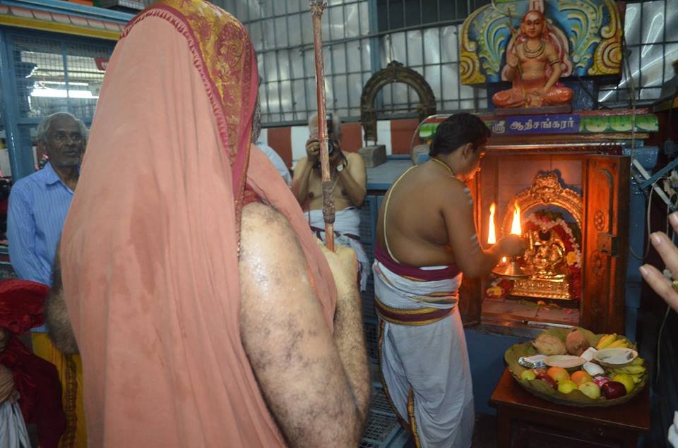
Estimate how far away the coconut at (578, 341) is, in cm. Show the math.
Opposite edges: (577, 327), (577, 355)
Actual span ≈ 18.4 cm
Apparent span = 355 − 327 = 28 px
Focal length ≈ 540 px
Depth = focal length × actual span / apparent span = 540 × 18.4 / 28 = 354.9 cm
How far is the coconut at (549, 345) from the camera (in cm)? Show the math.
Opposite edges: (532, 344), (564, 344)
Actual span ≈ 21.4 cm
Apparent span = 564 − 532 = 32 px
Depth = focal length × actual span / apparent span = 540 × 21.4 / 32 = 361.1 cm
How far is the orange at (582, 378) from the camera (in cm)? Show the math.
Opposite edges: (571, 380), (588, 374)
Actual span ≈ 10.7 cm
Apparent span = √((588 − 571)² + (380 − 374)²) = 18 px
Depth = focal length × actual span / apparent span = 540 × 10.7 / 18 = 321.0 cm
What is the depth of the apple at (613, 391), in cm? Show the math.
Opposite edges: (600, 390), (626, 390)
Actual span ≈ 14.5 cm
Apparent span = 626 − 600 = 26 px
Depth = focal length × actual span / apparent span = 540 × 14.5 / 26 = 301.2 cm
